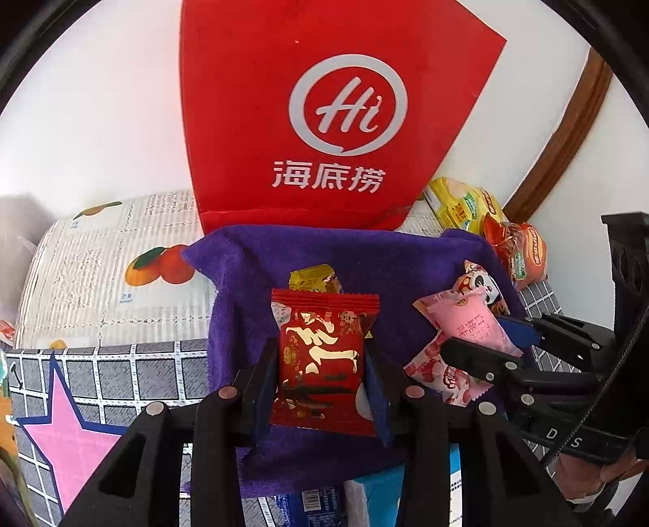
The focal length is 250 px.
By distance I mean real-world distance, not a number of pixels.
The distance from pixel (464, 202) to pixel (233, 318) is 338 millimetres.
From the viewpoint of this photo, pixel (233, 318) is 175 millimetres away.
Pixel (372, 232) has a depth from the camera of 247 millimetres.
